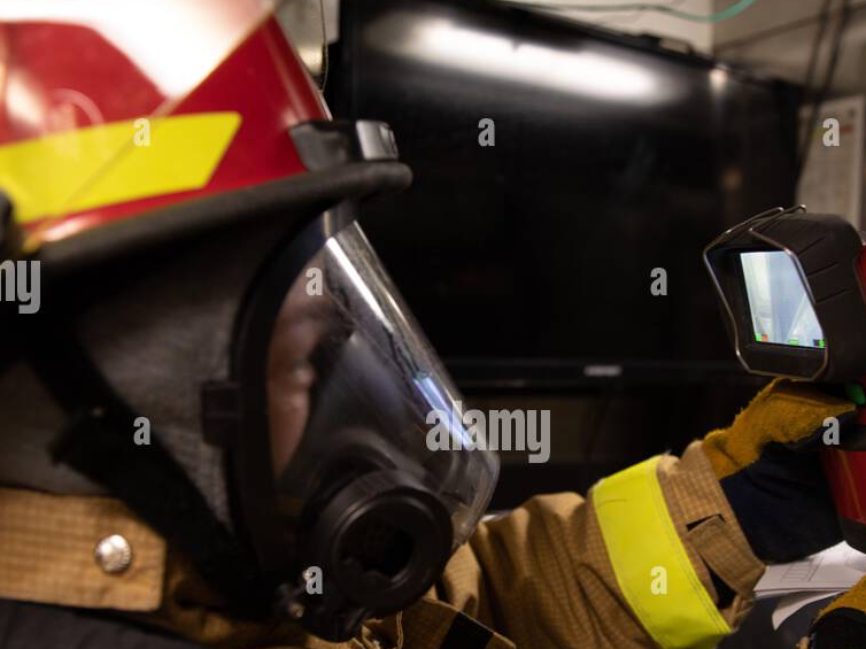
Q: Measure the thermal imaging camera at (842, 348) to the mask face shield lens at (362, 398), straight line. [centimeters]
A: 31.6 cm.
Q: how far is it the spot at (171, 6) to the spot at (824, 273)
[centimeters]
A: 43.3 cm.
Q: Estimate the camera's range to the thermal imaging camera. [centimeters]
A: 78.2 cm.
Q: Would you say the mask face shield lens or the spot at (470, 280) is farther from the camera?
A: The spot at (470, 280).
